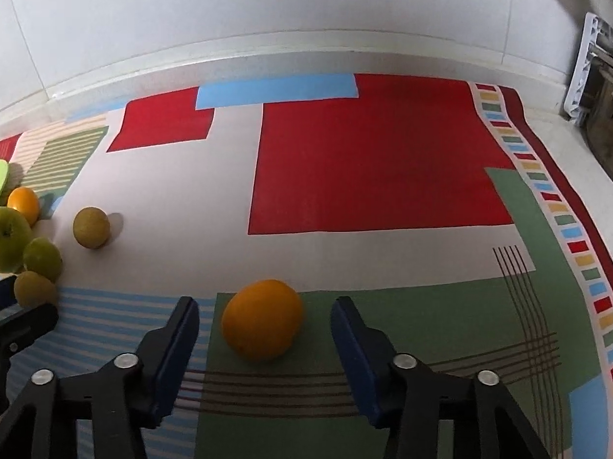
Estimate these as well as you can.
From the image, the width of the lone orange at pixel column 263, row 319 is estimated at 3.5 centimeters.
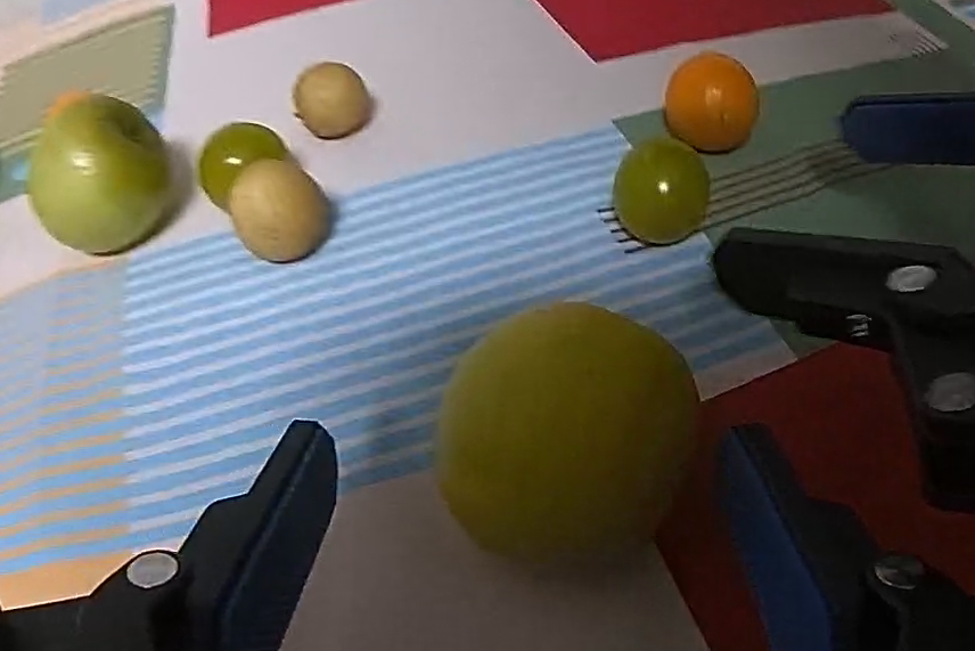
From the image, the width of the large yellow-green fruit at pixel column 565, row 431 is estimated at 4.4 centimeters.
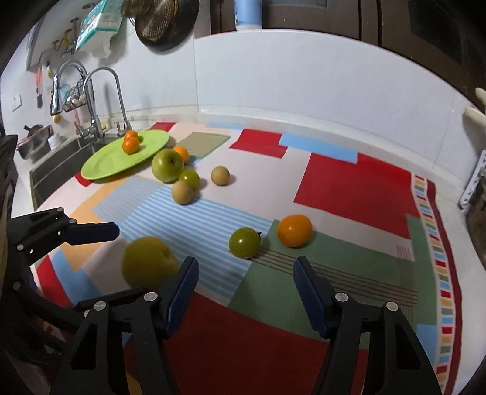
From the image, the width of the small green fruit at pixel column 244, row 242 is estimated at 2.7 centimeters.
